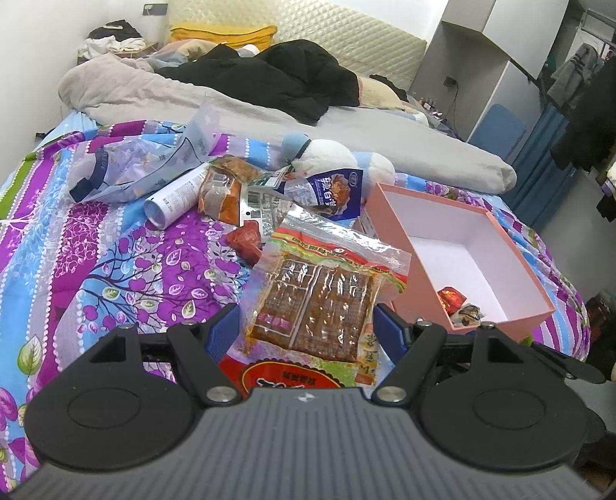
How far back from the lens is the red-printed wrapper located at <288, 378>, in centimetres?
12.7 cm
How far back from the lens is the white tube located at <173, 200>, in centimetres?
43.2 cm
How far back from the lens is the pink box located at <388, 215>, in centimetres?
47.0 cm
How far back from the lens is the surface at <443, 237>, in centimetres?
65.3 cm
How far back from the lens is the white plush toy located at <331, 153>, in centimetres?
59.1 cm
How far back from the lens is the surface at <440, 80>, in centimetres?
193.8 cm
